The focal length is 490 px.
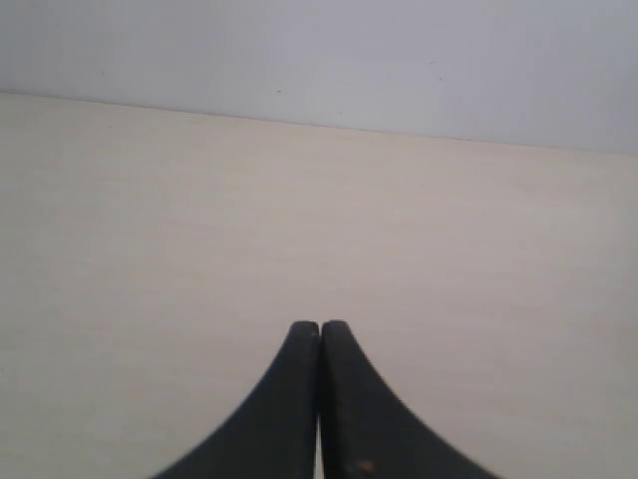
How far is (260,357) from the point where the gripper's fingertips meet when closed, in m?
0.223

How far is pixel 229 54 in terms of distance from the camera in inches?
24.32

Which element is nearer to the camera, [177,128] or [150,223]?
[150,223]

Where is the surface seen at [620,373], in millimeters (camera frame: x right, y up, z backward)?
(209, -106, -341)

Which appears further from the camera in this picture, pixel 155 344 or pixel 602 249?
pixel 602 249

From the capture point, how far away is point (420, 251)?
43.9 cm

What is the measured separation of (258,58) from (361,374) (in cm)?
58.0

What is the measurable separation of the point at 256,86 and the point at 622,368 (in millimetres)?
497

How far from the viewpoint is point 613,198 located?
54.1 centimetres

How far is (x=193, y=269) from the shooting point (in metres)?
0.400

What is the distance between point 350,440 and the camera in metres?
0.070

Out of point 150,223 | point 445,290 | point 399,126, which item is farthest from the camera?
point 399,126

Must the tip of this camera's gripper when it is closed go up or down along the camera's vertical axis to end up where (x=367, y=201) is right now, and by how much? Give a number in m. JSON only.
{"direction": "up", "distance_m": 0.053}

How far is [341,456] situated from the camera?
67mm

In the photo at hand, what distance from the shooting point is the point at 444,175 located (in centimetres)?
56.1

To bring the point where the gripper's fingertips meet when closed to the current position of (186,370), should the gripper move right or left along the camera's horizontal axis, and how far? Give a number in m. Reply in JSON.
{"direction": "left", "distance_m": 0.086}

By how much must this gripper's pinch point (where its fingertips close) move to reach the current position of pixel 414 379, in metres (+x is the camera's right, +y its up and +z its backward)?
(0.062, -0.072, -0.205)

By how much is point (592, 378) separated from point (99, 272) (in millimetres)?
369

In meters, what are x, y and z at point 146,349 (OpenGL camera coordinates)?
(-0.115, -0.087, -0.332)

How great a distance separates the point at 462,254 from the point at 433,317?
0.296ft

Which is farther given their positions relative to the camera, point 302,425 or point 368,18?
point 368,18

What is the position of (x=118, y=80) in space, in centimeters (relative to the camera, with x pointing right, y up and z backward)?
(-26.4, 18.5, -65.5)

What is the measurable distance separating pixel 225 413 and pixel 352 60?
44.8cm

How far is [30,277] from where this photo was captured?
38.2 cm

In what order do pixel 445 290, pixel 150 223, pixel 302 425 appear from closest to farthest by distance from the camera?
pixel 302 425 → pixel 445 290 → pixel 150 223

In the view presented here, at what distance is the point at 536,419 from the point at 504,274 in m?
0.139

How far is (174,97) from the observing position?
66.0 centimetres
